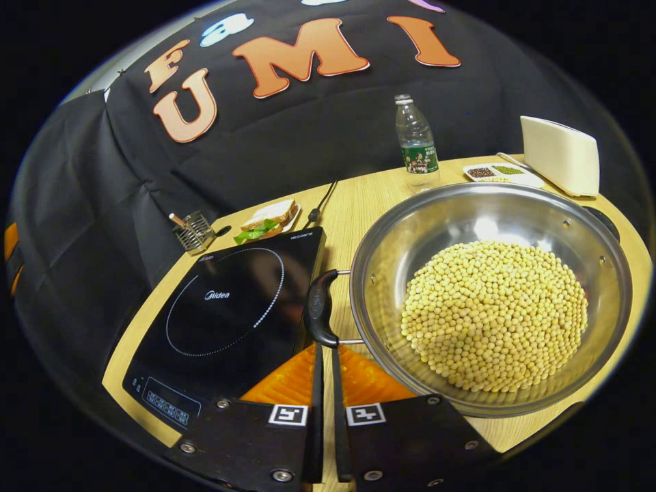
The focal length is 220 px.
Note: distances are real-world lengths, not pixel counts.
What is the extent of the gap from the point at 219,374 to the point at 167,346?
11.2cm

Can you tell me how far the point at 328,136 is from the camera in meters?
0.56

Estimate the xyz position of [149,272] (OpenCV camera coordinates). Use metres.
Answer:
(-0.745, 0.118, 0.675)

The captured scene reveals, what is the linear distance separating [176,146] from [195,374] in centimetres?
86.5

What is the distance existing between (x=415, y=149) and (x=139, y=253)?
1.00 metres

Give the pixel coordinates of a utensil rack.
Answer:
(192,231)

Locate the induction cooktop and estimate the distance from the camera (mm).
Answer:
[227,307], 219 mm

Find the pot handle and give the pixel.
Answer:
(318, 307)

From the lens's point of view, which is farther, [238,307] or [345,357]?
[238,307]

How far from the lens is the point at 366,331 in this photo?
0.14 metres

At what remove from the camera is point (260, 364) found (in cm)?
14.9

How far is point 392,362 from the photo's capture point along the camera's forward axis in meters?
0.11

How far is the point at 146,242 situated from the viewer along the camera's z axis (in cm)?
67.9

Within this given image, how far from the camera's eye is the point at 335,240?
1.164 feet

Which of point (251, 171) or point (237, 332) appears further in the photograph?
point (251, 171)

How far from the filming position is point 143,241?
0.67 meters

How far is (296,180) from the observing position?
0.67 metres

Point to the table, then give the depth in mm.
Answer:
(357, 199), 465 mm

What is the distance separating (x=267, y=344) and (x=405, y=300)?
0.14 m

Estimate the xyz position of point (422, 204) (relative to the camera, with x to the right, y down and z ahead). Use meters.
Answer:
(0.111, -0.056, 0.236)

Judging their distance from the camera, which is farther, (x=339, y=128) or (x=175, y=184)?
(x=175, y=184)
